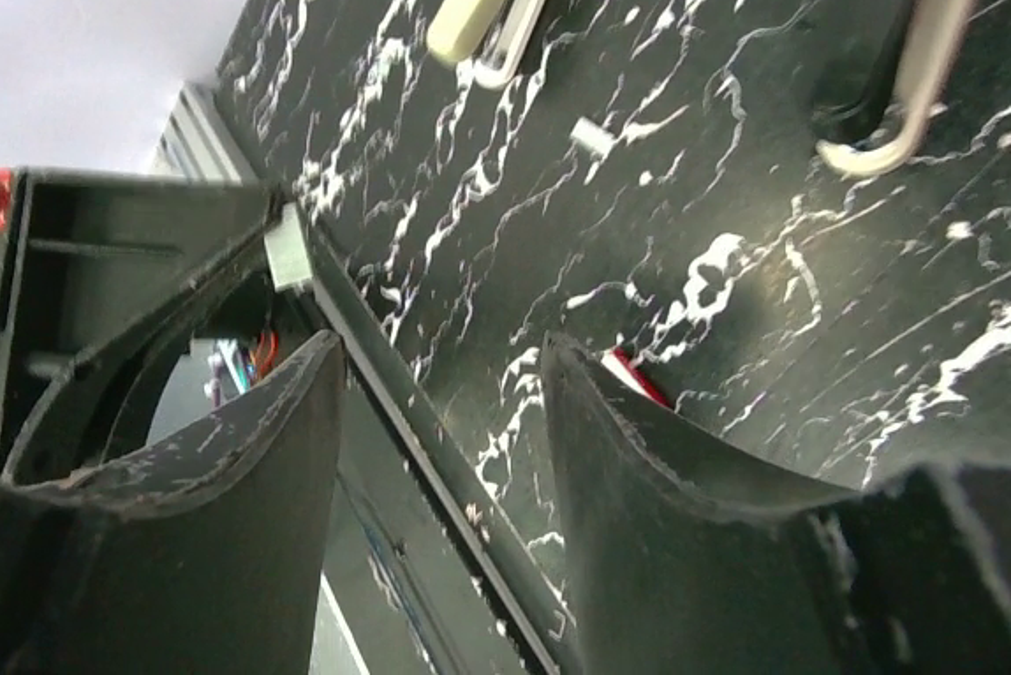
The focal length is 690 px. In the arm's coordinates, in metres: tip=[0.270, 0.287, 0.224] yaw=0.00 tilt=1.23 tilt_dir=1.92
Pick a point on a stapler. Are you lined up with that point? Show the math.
Stapler: at (899, 6)
Where the gripper would land if it went straight down: (787, 377)
Offset right in the picture ≈ 0.071 m
Offset up in the picture ≈ 0.118 m
Picture right, in the arm's axes = (cos(yaw), sin(yaw)) = (cos(0.00), sin(0.00)) = (1.000, 0.000)
Picture up, in the arm's axes = (-sin(yaw), cos(yaw)) = (0.000, 1.000)
Move = offset right × picture right + offset up × picture up = 0.071 × (1.000, 0.000) + 0.118 × (0.000, 1.000) = (0.071, 0.118) m
Target = tip + move = (0.270, 0.287) + (0.071, 0.118) = (0.341, 0.405) m
Length of the move = √(0.071² + 0.118²) = 0.138 m
Lined up (within 0.02 m)? 0.138 ≥ 0.02, so no
